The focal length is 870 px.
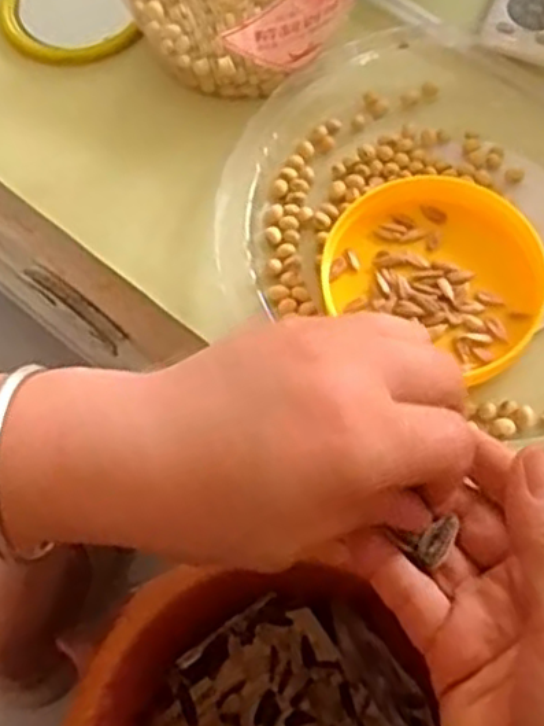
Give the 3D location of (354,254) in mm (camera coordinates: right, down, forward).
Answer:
(38, -50, 393)

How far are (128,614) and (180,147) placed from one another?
11.91 inches

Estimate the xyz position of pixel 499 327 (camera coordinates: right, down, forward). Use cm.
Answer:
(10.0, -1.6, 37.5)

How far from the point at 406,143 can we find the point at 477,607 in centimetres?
22.8

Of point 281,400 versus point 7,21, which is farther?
point 7,21

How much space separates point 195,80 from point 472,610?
0.291m

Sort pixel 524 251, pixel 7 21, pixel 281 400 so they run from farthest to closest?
pixel 7 21
pixel 524 251
pixel 281 400

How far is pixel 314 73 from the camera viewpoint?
1.411 feet

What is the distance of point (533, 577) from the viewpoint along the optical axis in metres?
0.255

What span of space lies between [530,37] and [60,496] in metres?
0.336

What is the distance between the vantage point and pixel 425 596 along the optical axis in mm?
304

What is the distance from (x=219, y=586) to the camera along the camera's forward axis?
606 millimetres

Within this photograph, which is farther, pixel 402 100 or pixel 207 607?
pixel 207 607

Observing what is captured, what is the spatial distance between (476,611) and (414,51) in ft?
0.927

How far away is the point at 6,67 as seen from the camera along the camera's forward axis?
1.518 ft

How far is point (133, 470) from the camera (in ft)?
0.875

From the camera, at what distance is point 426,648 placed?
30.1 cm

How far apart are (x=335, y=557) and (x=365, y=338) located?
1.096 ft

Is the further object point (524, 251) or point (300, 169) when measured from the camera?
point (300, 169)

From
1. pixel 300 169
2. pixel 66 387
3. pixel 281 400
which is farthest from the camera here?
pixel 300 169

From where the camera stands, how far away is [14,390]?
0.957 feet

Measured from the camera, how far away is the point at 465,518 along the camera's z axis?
317 mm

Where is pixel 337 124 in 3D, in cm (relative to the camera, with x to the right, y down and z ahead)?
(3.4, -12.3, 43.2)
